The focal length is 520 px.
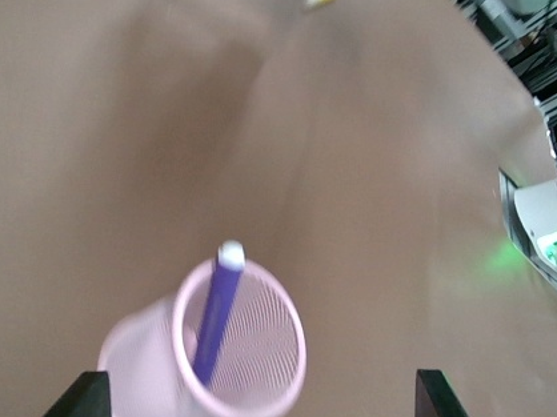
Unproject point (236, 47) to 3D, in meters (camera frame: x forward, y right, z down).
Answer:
(0.591, -0.048, -0.187)

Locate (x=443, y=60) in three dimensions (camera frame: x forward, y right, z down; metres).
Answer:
(1.107, 0.362, -0.325)

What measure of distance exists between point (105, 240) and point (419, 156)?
1.796 ft

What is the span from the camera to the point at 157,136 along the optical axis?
450 mm

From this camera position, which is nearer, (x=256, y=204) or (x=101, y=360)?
(x=101, y=360)

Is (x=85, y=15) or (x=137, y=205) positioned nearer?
(x=137, y=205)

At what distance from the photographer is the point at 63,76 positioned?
0.411 meters

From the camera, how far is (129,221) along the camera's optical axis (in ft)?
1.288

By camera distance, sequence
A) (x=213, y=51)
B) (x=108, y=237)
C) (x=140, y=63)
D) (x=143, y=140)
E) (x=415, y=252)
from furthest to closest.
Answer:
(x=415, y=252) → (x=213, y=51) → (x=140, y=63) → (x=143, y=140) → (x=108, y=237)

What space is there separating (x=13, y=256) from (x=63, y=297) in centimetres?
3.9

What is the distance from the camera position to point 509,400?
64.4 centimetres

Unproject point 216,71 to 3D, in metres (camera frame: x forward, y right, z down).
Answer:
(0.545, -0.066, -0.146)

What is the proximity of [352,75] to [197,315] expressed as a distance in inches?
22.19

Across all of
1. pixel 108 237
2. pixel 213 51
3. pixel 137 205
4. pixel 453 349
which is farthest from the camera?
pixel 453 349

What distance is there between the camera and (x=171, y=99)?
0.481 metres

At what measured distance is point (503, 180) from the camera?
3.309 ft

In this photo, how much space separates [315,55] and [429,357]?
16.60 inches

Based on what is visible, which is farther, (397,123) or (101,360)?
(397,123)

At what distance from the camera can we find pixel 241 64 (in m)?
0.584

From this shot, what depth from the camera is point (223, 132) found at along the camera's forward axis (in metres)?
0.510

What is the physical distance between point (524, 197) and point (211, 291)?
825mm

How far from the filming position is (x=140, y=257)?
0.385 metres

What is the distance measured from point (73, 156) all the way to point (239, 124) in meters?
0.190
